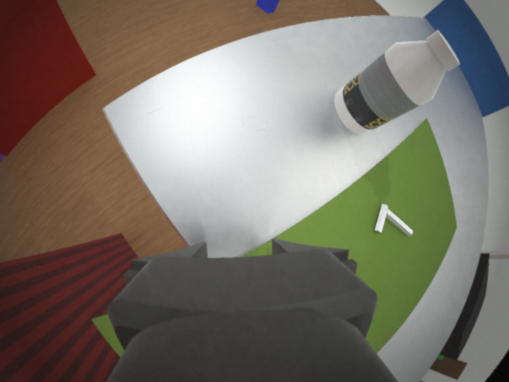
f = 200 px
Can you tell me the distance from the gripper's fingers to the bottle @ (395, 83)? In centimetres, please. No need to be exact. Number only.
17
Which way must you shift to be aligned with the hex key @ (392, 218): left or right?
right
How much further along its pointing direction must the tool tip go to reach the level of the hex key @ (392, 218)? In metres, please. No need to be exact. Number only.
0.03
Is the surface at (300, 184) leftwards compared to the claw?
No
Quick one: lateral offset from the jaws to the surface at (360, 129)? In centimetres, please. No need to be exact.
12 to the right
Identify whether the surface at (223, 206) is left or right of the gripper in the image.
left
